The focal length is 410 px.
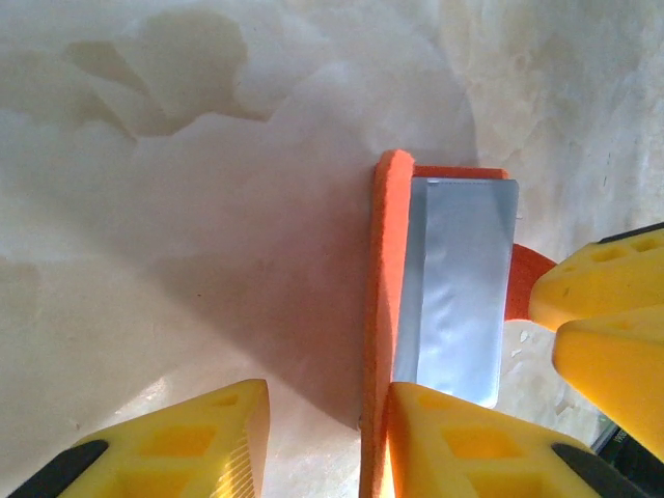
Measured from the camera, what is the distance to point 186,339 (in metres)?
0.105

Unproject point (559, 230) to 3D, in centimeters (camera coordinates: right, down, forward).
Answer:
(13.3, -1.2, 22.9)

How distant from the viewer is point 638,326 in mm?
97

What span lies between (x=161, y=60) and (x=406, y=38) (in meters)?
0.083

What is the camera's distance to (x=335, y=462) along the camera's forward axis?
0.146 metres

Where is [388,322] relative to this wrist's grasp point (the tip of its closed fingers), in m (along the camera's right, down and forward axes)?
(0.018, -0.014, 0.026)

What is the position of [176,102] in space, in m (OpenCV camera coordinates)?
(-0.035, -0.035, 0.095)

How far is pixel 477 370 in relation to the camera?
0.160 meters

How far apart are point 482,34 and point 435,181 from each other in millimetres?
74

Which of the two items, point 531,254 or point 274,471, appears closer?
point 274,471

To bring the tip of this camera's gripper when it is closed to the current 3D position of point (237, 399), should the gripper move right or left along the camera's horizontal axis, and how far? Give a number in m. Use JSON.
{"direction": "left", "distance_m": 0.018}

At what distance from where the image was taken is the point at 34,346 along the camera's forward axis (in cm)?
8.5

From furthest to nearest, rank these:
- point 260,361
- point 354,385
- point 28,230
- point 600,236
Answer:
point 600,236
point 354,385
point 260,361
point 28,230

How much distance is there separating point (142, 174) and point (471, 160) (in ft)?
0.421

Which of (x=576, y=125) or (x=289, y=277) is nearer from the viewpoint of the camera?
(x=289, y=277)

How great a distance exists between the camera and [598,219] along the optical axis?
0.261 m

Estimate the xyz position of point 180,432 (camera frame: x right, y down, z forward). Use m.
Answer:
(-0.026, 0.032, 0.071)

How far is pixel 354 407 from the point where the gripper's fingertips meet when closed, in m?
0.058

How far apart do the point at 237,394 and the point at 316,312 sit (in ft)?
0.167

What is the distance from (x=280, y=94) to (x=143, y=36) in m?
0.036

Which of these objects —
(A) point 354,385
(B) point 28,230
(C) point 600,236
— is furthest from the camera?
(C) point 600,236

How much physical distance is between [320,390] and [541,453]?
0.084m

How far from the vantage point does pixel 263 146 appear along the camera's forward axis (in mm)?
110

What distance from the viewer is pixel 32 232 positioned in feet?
0.268

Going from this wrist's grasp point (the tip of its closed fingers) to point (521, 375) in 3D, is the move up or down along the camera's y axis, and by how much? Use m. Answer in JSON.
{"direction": "down", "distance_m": 0.034}

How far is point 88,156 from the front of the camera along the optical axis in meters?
0.085

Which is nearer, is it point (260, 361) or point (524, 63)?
point (260, 361)
